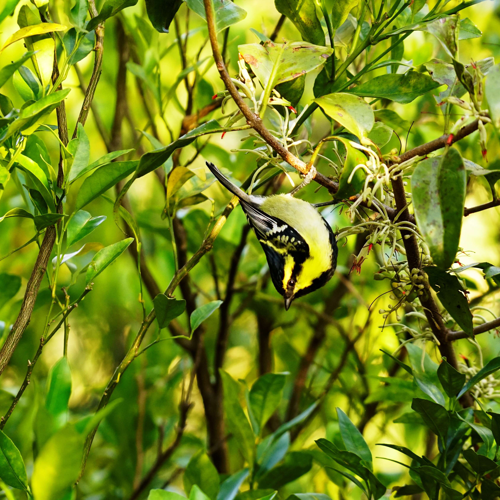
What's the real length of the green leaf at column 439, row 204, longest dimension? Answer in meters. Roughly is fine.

0.07

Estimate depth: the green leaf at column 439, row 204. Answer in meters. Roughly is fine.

0.43

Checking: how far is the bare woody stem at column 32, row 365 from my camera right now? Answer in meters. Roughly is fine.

0.50

